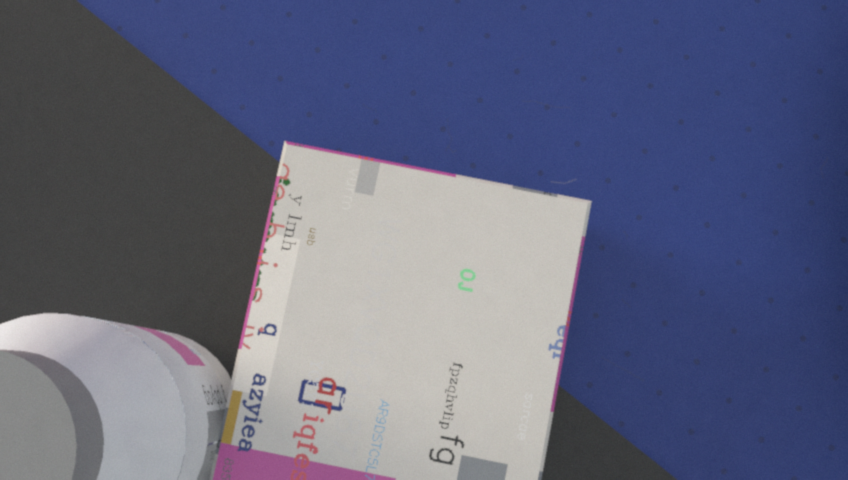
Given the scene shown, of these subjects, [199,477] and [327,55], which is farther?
[327,55]

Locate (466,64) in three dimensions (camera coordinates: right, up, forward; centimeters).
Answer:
(1.1, 4.4, 25.8)

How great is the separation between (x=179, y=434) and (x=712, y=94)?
153mm

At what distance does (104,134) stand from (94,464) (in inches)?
4.59

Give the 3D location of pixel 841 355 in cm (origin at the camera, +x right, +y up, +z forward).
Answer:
(10.0, -2.8, 24.8)

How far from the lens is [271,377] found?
8.62 inches

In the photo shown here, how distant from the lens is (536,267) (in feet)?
0.728

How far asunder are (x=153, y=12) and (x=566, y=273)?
123mm

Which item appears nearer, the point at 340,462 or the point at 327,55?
the point at 340,462

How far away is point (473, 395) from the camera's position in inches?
8.60

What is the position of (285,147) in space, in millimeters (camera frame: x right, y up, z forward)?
(-30, 20, 226)

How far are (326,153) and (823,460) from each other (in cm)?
13.7

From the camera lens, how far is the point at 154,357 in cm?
18.7

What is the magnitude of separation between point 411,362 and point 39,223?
3.98 inches

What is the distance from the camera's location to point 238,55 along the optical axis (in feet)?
0.847

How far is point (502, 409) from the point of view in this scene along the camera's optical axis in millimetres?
218

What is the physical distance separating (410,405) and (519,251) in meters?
0.040

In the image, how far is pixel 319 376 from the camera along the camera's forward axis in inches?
8.62

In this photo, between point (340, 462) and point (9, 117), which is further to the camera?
point (9, 117)

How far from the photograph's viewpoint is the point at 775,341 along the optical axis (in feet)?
0.816

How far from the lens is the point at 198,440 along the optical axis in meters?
0.199
